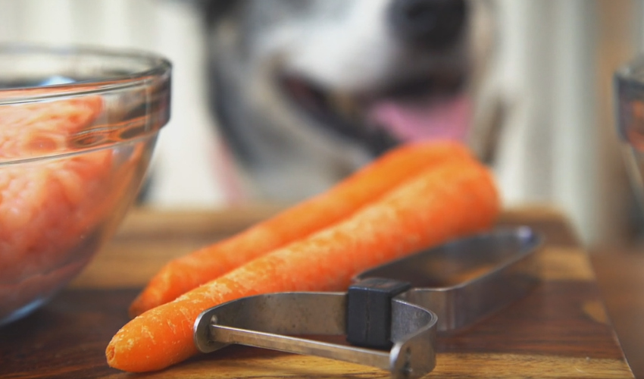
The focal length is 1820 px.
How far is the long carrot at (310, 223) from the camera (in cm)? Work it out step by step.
Edge pixels: (131, 304), (460, 144)
Real size ≈ 10.9 cm
Apparent size = √((460 - 131)² + (304 - 144)²) = 366 px
Depth = focal length · real size / apparent size = 1820 · 10.9 / 366 = 54.2 cm
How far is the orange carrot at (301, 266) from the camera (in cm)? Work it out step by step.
Edge pixels: (105, 351), (494, 182)
Real size ≈ 11.8 cm
Apparent size = √((494 - 105)² + (351 - 182)²) = 424 px
Depth = focal length · real size / apparent size = 1820 · 11.8 / 424 = 50.7 cm
